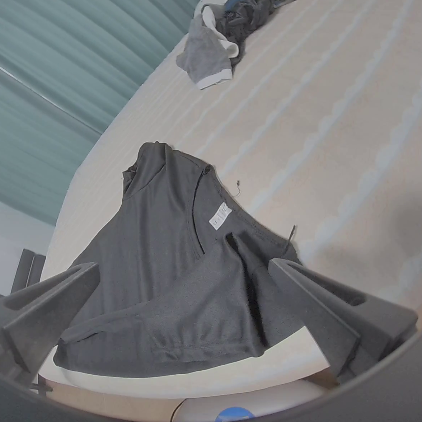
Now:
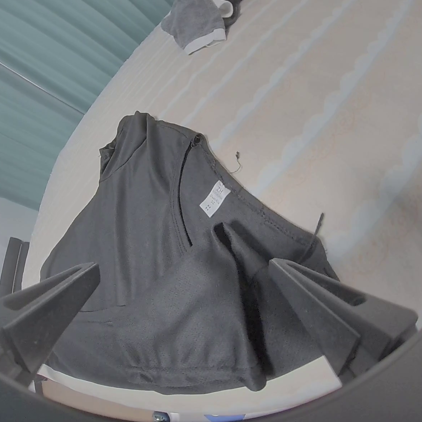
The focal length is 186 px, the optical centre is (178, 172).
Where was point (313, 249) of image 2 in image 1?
[286, 250]
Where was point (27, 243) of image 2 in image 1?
[41, 255]
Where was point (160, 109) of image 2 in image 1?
[176, 140]
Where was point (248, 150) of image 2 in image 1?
[246, 179]
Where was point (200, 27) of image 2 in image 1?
[210, 67]
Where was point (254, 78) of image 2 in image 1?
[253, 118]
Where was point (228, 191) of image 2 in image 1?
[230, 210]
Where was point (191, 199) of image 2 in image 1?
[202, 216]
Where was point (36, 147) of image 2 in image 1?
[53, 163]
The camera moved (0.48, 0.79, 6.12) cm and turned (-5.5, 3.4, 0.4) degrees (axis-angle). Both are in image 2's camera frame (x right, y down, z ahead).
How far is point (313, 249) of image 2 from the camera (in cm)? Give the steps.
Same point in image 1: (286, 250)
Lens distortion: too large to triangulate
Depth by eye: about 9.8 cm
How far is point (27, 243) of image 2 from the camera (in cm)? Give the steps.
Same point in image 1: (41, 255)
Lens distortion: too large to triangulate
Depth by eye: about 177.8 cm
